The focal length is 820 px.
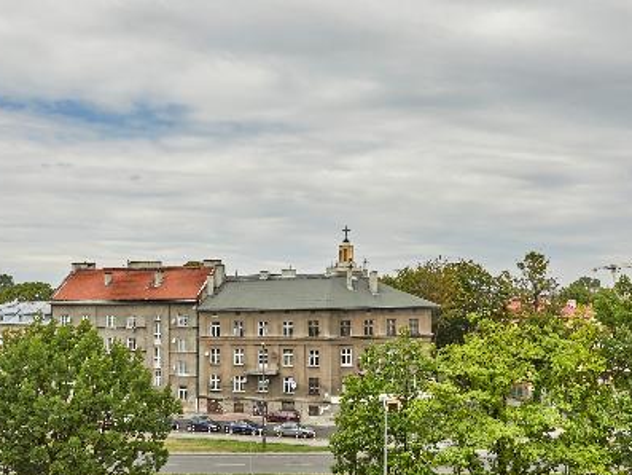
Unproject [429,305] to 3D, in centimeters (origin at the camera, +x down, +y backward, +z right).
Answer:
(665, -7914, 1100)

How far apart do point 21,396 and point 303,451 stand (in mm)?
30549

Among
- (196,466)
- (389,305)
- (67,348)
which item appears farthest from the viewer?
(389,305)

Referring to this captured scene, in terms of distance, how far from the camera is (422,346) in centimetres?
3639

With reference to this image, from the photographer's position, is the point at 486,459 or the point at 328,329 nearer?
the point at 486,459

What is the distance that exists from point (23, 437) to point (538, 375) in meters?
21.4

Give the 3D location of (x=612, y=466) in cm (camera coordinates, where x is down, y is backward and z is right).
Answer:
(924, -3238, 1196)

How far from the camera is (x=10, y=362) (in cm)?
3558

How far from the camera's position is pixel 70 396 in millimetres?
35501

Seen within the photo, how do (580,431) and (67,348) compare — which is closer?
(580,431)

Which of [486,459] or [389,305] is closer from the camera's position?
[486,459]

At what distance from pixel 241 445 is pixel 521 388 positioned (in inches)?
1203

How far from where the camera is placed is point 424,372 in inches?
1386

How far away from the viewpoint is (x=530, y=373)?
32.9 m

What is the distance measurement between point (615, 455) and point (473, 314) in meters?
8.42

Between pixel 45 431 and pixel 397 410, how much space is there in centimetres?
1473

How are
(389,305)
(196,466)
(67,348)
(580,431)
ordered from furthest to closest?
(389,305) → (196,466) → (67,348) → (580,431)

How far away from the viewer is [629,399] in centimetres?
3236

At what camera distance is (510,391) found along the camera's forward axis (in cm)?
3348

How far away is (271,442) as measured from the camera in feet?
216

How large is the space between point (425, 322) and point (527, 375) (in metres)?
46.4

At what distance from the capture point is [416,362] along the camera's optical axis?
35.3 meters

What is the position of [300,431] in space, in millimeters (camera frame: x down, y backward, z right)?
(16343, -68272, -1317)
